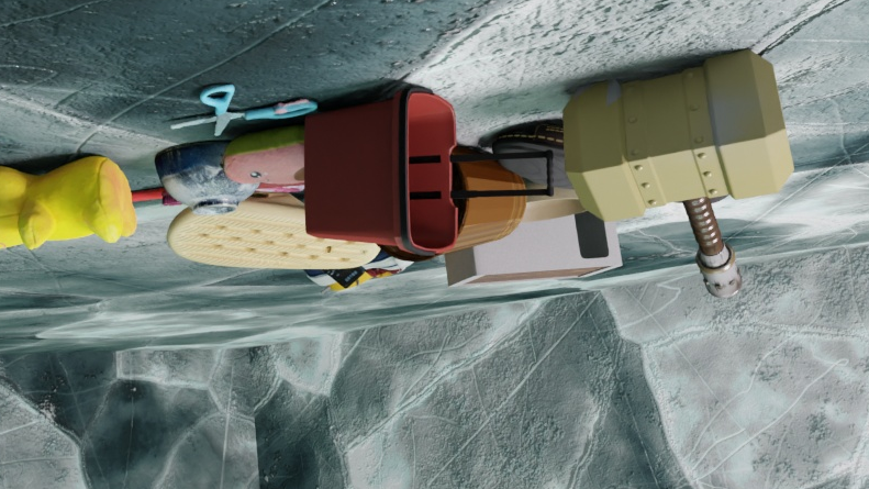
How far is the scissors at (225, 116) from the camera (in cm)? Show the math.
Edge pixels: (174, 129), (302, 98)
Physical size parallel to the image plane ≈ 11.6 cm
Size in pixels = sqrt((302 - 174)^2 + (129 - 98)^2) = 132 px
Focal length ≈ 1010 px
Distance from the camera = focal length * physical size / size in pixels = 1010 * 11.6 / 132 = 88.8 cm
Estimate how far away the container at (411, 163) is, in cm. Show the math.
Edge pixels: (302, 179), (550, 180)
Physical size parallel to the image plane ≈ 22.3 cm
Size in pixels = sqrt((550 - 302)^2 + (180 - 179)^2) = 248 px
Distance from the camera = focal length * physical size / size in pixels = 1010 * 22.3 / 248 = 90.8 cm
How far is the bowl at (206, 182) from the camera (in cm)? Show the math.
Edge pixels: (160, 184), (257, 184)
Physical size parallel to the image plane ≈ 9.9 cm
Size in pixels = 257 - 160 = 97 px
Distance from the camera = focal length * physical size / size in pixels = 1010 * 9.9 / 97 = 103.1 cm
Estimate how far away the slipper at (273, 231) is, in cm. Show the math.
Edge pixels: (169, 246), (379, 246)
Physical size parallel to the image plane ≈ 25.6 cm
Size in pixels = 379 - 169 = 210 px
Distance from the camera = focal length * physical size / size in pixels = 1010 * 25.6 / 210 = 123.1 cm
